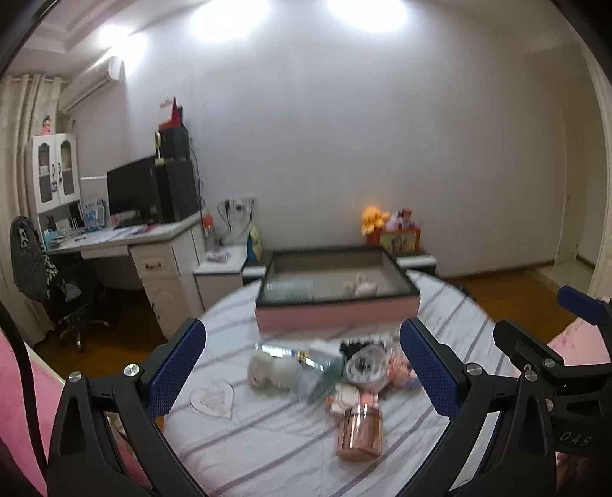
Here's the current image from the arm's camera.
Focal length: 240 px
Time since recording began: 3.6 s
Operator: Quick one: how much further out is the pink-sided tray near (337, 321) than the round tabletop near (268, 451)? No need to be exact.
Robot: The pink-sided tray near (337, 321) is 19cm farther back.
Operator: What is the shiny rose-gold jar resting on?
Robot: On the round tabletop
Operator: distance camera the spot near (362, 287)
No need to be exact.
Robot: Around 41cm.
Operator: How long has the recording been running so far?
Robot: The recording has been running for 3.6 s.
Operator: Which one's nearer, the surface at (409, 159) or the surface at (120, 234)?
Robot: The surface at (120, 234) is closer.
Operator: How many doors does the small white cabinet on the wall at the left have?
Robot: The small white wall cabinet has two doors.
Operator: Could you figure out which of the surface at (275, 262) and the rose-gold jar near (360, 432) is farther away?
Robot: The surface at (275, 262) is the farther one.
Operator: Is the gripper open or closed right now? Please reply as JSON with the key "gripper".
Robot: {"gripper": "open"}
